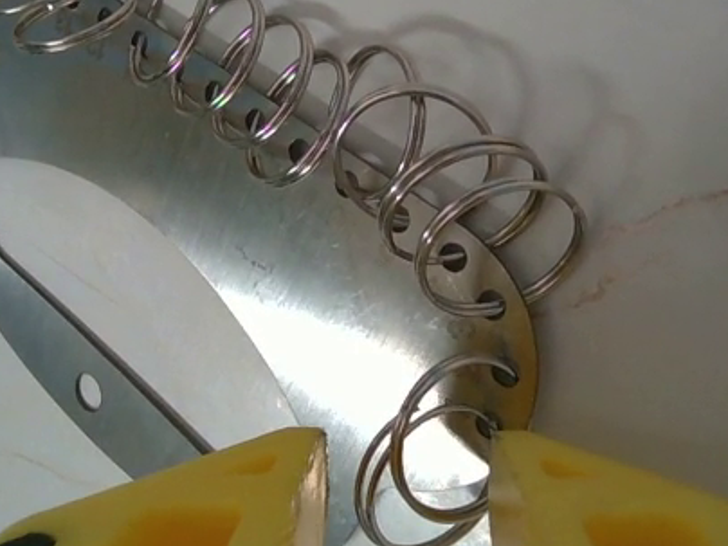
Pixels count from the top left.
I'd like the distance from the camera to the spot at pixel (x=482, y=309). Approx. 10.2 cm.
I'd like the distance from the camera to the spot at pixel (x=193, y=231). Approx. 13.0 cm.
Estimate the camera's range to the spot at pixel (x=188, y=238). Approx. 13.1 cm.
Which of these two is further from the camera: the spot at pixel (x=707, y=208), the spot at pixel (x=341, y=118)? The spot at pixel (x=341, y=118).
